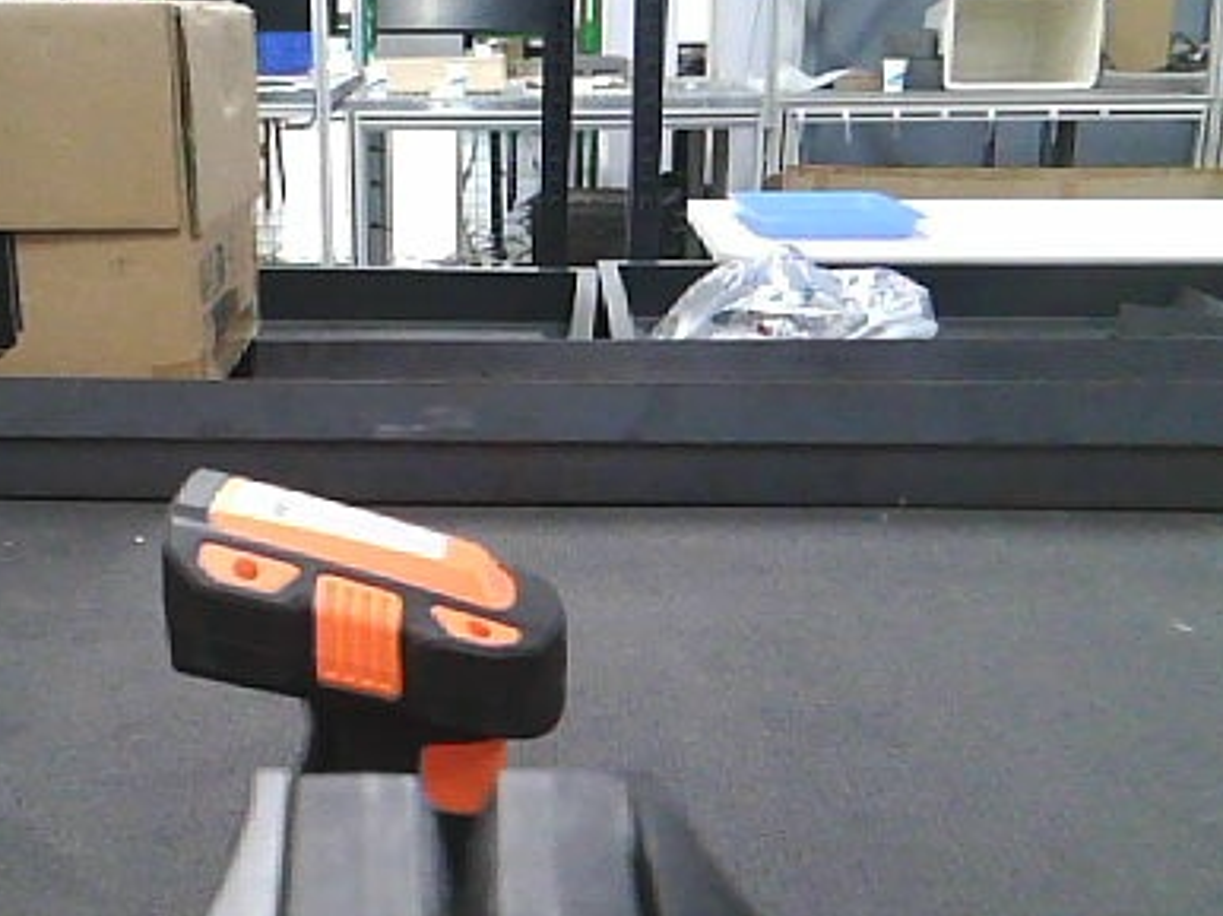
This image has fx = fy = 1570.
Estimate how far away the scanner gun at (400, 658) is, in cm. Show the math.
Real size ≈ 10.1 cm
Endpoints: (165, 593), (561, 704)
Apparent size = √((561 - 165)² + (704 - 593)²) = 411 px
Depth = focal length × real size / apparent size = 1570 × 10.1 / 411 = 38.6 cm
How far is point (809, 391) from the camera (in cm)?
91.8
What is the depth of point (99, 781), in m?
0.63
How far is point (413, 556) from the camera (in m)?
0.39
